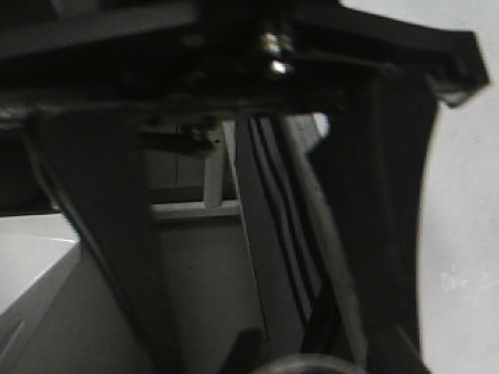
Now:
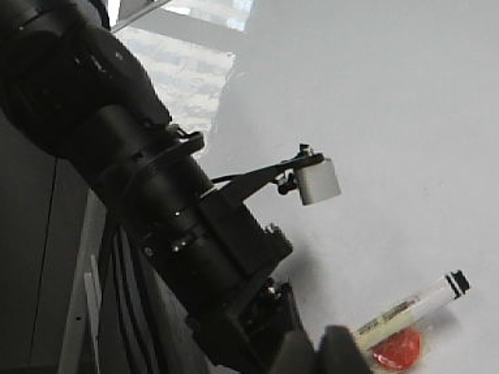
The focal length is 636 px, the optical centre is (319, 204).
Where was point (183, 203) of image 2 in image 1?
moved
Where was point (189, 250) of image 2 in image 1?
moved
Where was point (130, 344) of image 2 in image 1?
[267, 177]
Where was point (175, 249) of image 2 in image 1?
moved
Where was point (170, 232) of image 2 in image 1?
moved
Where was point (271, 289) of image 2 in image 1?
moved
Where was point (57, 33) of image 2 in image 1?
moved
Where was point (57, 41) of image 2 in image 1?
moved
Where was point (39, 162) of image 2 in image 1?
out of view
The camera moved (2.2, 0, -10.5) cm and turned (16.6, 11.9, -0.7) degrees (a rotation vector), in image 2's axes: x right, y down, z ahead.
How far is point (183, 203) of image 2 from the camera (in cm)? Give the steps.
Same point in image 1: it moved, so can't triangulate
Depth by eye ≈ 34.2 cm
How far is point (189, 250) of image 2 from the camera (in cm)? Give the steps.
Same point in image 1: it moved, so can't triangulate
Depth by eye ≈ 34.0 cm
